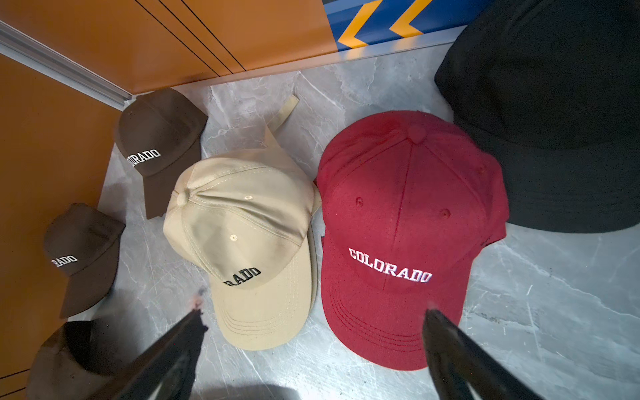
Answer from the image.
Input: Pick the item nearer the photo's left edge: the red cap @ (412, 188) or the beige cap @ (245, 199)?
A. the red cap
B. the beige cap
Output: B.
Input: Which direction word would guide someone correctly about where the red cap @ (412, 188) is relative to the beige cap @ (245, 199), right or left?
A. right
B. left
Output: A.
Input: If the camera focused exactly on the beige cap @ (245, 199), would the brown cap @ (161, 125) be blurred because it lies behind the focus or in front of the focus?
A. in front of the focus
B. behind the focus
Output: B.
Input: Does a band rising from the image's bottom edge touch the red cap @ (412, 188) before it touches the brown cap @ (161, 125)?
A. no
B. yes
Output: B.
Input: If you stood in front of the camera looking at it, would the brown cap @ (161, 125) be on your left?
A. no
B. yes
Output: A.
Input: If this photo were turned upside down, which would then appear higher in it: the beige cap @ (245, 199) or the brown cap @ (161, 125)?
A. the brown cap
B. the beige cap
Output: B.
